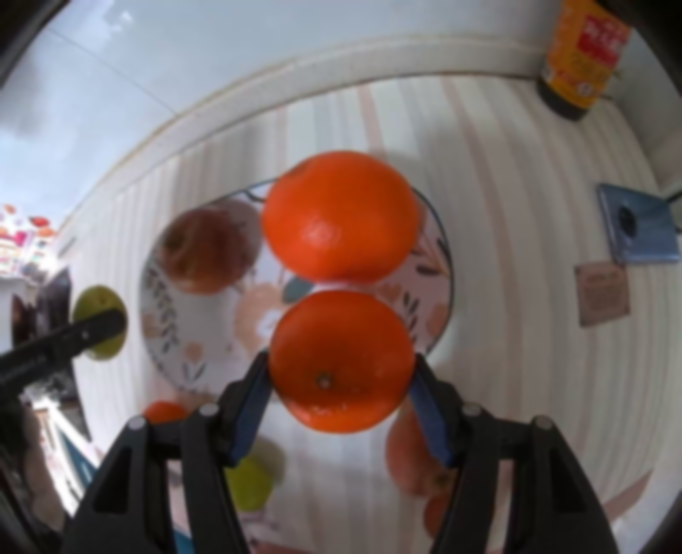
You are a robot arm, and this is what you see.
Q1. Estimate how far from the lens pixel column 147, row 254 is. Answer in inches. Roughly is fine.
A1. 10in

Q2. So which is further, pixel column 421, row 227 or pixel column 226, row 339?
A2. pixel column 226, row 339

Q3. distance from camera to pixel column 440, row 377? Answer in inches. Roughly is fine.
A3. 6in

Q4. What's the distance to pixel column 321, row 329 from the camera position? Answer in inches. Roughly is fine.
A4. 4in

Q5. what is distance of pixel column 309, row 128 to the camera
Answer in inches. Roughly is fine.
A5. 8in

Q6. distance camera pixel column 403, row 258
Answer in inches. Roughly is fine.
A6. 5in

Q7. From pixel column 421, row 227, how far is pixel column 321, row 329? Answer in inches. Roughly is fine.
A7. 4in

